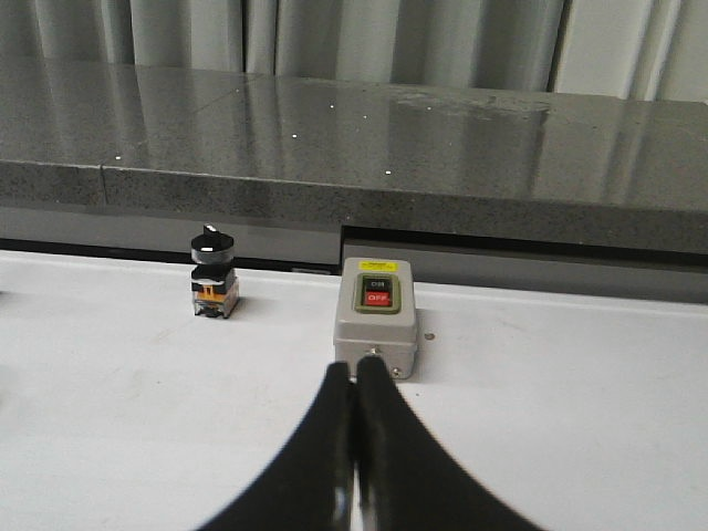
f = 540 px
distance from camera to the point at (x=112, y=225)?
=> Depth: 53.8 centimetres.
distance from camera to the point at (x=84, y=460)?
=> Depth: 31.9 centimetres.
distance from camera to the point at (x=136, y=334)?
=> Depth: 43.2 centimetres.
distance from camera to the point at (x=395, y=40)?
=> Depth: 104.2 centimetres.
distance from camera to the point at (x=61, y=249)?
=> Depth: 55.5 centimetres.
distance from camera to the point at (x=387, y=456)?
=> Depth: 7.7 centimetres.
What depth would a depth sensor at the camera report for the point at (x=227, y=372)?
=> 39.7 centimetres or so.
